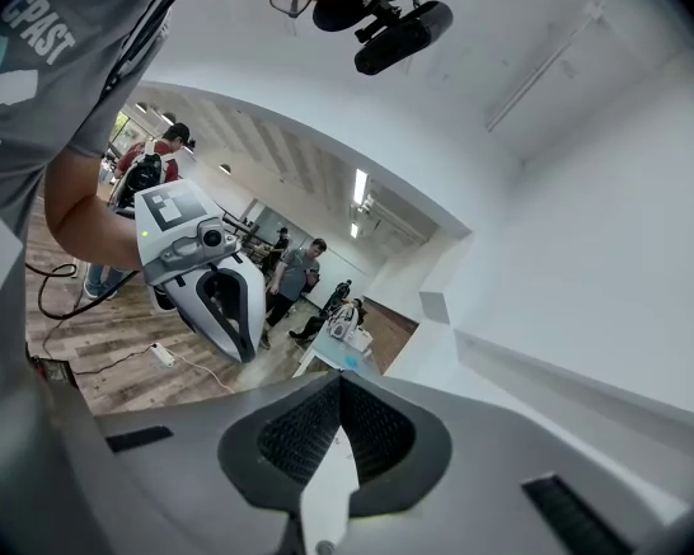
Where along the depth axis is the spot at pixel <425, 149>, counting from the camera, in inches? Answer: 47.9 in or so.
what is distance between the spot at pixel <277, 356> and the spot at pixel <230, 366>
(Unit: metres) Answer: Looks like 0.845 m.
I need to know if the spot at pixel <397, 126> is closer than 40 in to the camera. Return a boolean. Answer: false
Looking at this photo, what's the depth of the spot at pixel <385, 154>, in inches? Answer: About 47.8 in.
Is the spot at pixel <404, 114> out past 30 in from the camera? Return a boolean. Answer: true
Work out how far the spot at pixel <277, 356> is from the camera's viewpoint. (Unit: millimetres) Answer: Close to 2424 mm.
